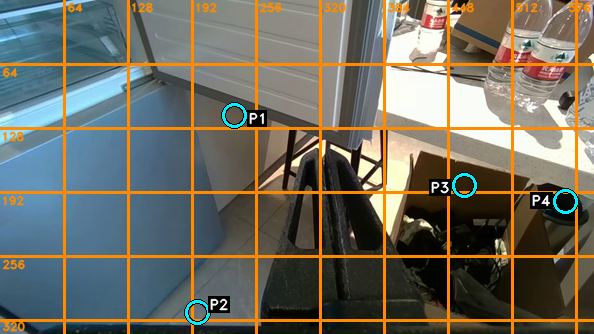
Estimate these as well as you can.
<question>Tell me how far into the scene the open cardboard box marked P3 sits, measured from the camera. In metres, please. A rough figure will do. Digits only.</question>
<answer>1.15</answer>
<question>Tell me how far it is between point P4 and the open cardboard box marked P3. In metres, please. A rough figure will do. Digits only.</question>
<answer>0.37</answer>
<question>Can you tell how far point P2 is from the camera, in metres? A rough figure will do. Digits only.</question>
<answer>1.12</answer>
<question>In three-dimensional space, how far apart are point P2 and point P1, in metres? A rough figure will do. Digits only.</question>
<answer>0.76</answer>
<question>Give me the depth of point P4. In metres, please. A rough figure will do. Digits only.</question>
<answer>1.11</answer>
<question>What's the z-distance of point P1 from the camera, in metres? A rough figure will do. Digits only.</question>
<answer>1.19</answer>
